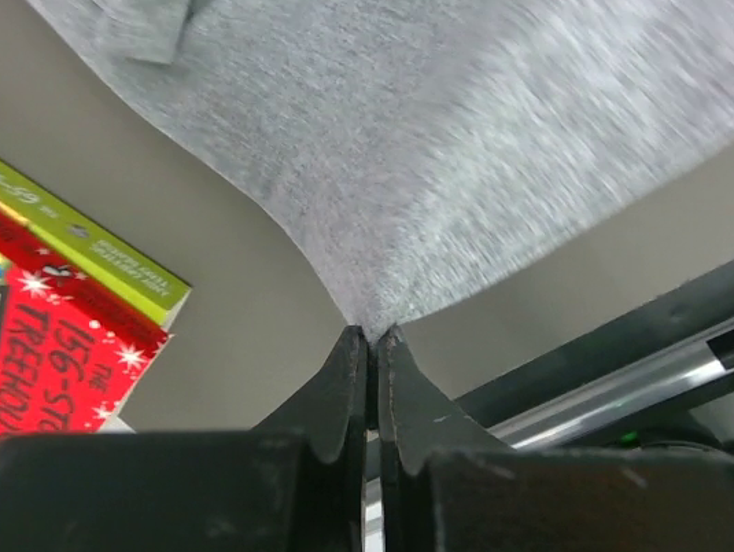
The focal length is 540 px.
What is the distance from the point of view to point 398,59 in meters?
0.187

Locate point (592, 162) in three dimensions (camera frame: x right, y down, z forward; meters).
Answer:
(0.075, -0.038, 0.176)

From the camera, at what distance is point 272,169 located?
21.3 centimetres

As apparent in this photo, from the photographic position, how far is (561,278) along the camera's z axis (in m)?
0.224

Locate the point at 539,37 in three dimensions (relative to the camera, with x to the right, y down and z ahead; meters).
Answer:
(0.054, -0.074, 0.164)

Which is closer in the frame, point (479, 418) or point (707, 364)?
point (707, 364)

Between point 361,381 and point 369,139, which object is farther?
point 369,139

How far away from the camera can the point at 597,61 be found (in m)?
0.165

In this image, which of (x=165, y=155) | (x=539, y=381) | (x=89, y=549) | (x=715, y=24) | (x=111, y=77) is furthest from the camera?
(x=539, y=381)

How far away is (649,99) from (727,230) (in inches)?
2.78

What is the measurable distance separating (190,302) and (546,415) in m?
0.184

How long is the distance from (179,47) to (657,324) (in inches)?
8.92

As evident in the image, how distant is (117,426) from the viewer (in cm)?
31.7

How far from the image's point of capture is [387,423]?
8.3cm

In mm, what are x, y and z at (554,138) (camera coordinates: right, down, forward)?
(61, -45, 173)

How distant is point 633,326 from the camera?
0.765 feet

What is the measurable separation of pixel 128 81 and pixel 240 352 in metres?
0.137

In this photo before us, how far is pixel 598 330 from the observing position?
23.6 centimetres

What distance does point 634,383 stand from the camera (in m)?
0.243

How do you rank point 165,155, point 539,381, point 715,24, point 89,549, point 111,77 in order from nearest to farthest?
point 89,549 → point 715,24 → point 111,77 → point 165,155 → point 539,381

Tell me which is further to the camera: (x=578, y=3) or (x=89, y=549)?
(x=578, y=3)

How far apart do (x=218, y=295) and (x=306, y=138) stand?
9.7 cm
